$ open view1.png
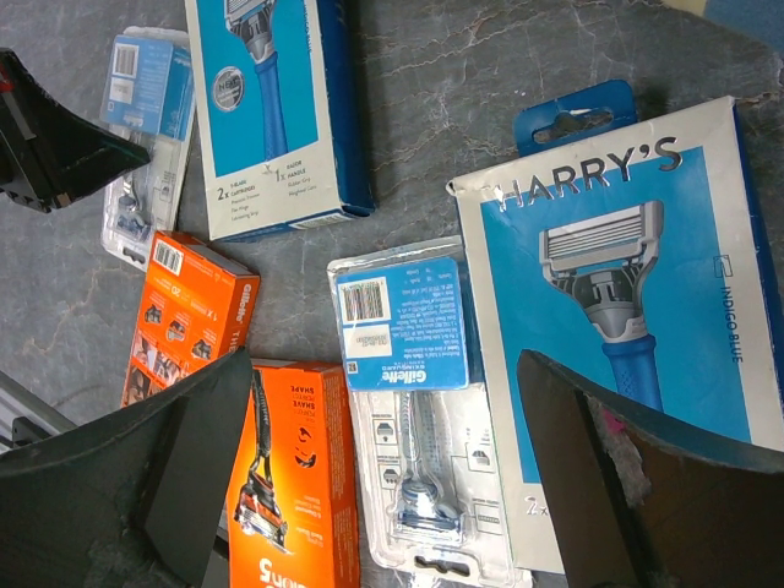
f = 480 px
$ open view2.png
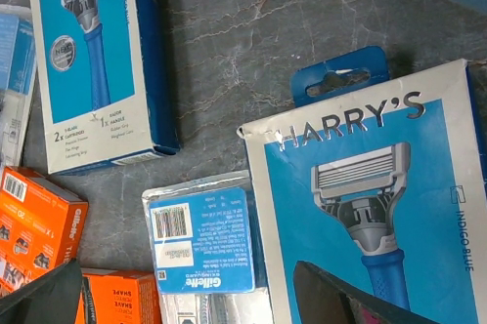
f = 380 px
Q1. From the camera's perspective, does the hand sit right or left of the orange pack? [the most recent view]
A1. right

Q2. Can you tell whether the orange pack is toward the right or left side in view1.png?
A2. left

